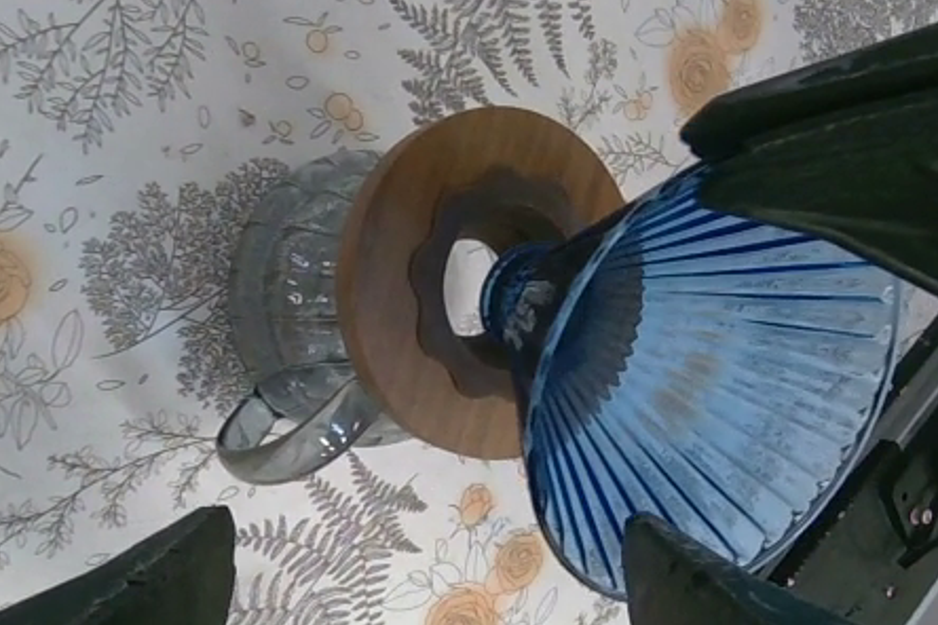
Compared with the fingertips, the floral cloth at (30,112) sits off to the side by 13 centimeters left.
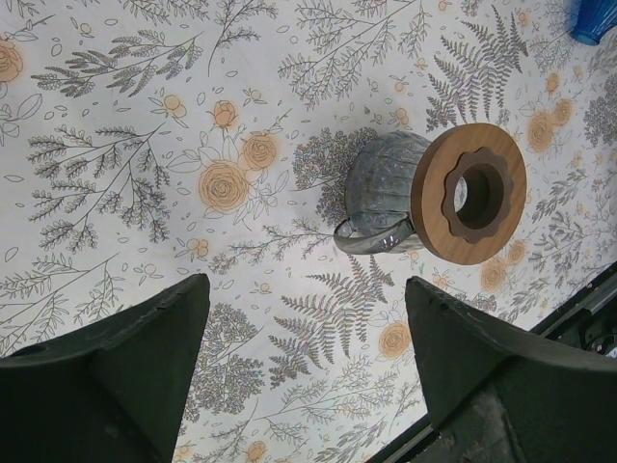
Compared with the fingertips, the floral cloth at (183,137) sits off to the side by 9 centimeters left.
